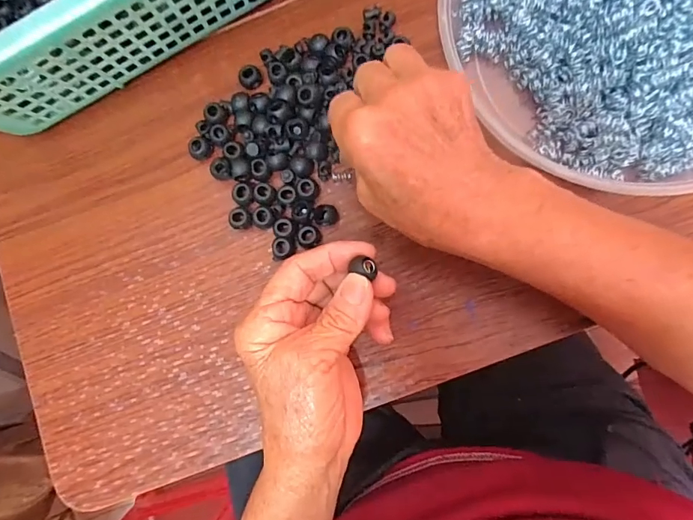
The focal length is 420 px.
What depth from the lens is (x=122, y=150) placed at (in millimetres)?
311

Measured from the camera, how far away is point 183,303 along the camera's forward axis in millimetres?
285

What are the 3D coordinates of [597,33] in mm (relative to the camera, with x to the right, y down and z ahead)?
(149, -134, 254)

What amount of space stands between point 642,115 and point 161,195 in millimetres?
313

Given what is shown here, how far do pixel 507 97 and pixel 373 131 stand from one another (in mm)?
142

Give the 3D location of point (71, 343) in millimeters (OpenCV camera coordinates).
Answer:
(-190, 58, 287)

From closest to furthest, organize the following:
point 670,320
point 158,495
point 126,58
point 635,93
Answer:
1. point 670,320
2. point 635,93
3. point 126,58
4. point 158,495

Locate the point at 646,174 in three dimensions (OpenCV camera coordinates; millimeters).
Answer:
(183, -52, 261)

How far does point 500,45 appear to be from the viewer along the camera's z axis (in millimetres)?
280

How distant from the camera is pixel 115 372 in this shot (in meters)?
0.286

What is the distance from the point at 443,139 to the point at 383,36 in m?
0.133

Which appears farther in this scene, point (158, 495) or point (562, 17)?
point (158, 495)

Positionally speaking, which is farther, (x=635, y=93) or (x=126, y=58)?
(x=126, y=58)

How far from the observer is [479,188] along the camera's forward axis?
0.651 ft

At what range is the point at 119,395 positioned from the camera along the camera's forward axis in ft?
0.926

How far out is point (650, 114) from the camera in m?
0.250

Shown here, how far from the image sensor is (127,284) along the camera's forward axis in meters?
0.291

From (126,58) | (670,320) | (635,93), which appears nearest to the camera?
(670,320)

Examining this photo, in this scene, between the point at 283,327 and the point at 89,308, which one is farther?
the point at 89,308

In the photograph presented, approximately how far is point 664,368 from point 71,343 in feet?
1.182

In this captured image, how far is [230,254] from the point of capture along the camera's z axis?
0.288 meters

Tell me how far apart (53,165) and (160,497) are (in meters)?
0.689

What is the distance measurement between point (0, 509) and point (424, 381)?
1.733ft
